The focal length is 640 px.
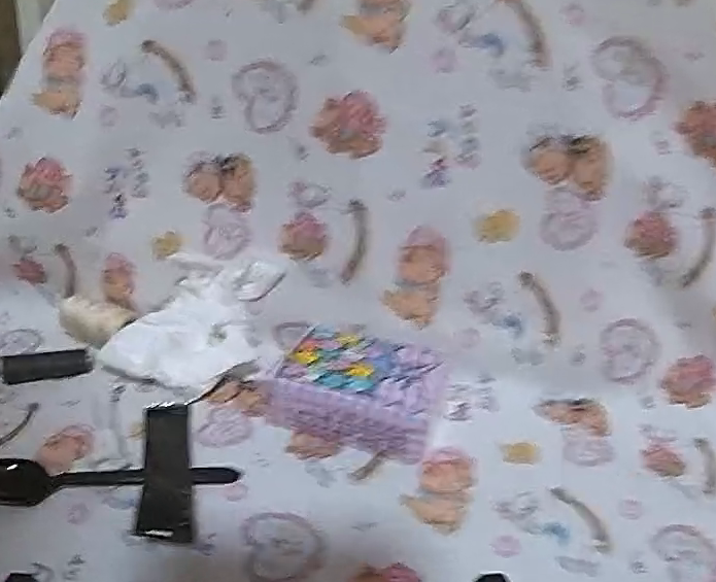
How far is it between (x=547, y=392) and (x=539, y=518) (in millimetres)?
87

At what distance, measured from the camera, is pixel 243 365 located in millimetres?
318

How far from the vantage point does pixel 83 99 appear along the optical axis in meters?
0.30

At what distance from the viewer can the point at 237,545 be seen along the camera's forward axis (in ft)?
0.71

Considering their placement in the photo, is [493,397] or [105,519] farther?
[493,397]

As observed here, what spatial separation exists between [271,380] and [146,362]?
0.07 m

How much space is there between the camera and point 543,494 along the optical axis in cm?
25.0

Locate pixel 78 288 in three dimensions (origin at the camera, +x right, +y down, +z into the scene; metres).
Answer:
(-0.162, -0.005, 0.346)

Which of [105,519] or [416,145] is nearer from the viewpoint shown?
[105,519]

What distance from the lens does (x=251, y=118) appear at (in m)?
0.30

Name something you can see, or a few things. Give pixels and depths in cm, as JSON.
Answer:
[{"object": "black spoon", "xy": [11, 482], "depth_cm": 22.5}]

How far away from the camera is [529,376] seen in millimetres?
313

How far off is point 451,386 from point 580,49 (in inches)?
6.88

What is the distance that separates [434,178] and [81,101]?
182 millimetres

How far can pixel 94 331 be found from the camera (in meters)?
0.32

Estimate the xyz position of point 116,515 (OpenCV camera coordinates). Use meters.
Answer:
(-0.093, 0.086, 0.222)

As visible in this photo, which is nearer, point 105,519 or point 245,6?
point 105,519

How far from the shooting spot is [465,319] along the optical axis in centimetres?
30.9
